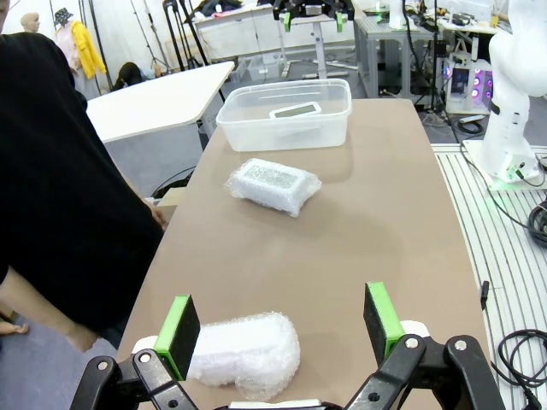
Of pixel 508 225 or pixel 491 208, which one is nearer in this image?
pixel 508 225

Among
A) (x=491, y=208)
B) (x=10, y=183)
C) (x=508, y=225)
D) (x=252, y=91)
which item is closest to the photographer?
(x=10, y=183)

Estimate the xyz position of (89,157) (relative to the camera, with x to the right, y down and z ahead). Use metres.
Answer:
(-0.368, -0.104, 0.531)

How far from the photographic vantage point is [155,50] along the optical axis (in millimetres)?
3924

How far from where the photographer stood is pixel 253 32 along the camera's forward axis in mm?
3700

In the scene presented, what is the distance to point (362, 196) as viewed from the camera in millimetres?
611

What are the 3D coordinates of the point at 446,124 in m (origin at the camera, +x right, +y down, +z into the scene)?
(1.417, -0.713, 2.244)

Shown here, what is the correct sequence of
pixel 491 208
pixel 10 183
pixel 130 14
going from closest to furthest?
pixel 10 183, pixel 491 208, pixel 130 14

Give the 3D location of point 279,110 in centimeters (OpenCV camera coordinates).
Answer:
(0.9, -27.1, 81.7)

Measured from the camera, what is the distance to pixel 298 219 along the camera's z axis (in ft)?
1.968

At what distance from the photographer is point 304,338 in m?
0.430

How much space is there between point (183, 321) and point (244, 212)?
0.517 meters

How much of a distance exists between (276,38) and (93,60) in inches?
97.20

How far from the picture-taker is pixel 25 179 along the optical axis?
38.9cm

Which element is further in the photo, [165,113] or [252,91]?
[165,113]

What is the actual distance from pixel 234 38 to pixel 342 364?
4.282m

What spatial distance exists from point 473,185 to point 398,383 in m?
0.856

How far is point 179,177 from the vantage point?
7.814 feet

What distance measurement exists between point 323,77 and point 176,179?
1519 mm

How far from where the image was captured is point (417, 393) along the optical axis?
0.337 m

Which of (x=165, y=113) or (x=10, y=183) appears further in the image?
(x=165, y=113)

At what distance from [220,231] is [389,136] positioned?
0.478 metres

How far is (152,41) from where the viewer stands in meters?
3.812
